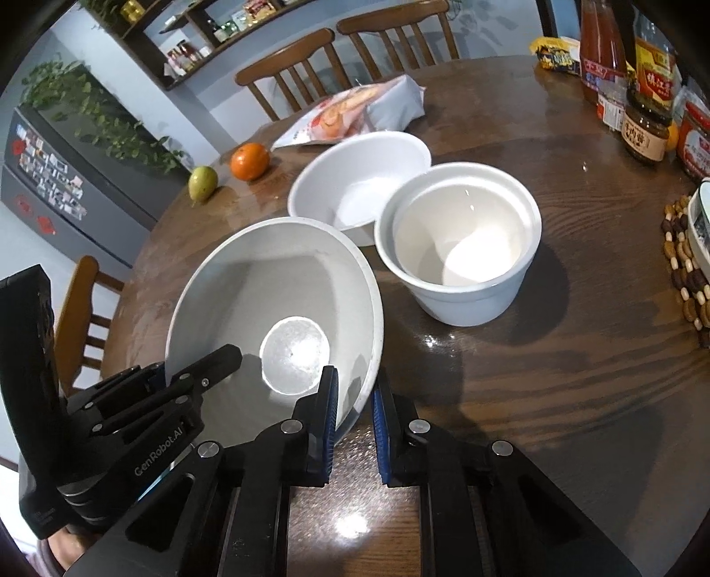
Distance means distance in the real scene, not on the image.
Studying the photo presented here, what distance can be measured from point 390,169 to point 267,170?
23.0 cm

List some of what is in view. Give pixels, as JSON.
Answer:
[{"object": "beaded mat", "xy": [683, 270]}]

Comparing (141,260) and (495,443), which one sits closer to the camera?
(495,443)

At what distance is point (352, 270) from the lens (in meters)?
0.138

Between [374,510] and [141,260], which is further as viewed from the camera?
[141,260]

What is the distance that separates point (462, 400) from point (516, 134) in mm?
261

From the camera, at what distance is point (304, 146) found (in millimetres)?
349

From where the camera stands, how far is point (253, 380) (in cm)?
17.3

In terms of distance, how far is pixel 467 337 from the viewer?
15.3 cm

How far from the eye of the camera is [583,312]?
125 millimetres

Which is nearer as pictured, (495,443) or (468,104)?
(495,443)

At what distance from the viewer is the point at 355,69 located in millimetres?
875

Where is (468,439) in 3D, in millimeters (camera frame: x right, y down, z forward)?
(64, 74, 128)

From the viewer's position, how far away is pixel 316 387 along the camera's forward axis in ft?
0.534

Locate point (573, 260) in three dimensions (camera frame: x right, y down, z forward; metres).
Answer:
(0.151, -0.030, 0.140)

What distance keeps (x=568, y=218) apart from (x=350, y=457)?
0.748ft

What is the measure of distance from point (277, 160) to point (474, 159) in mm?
286

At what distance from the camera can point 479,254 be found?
0.163 meters
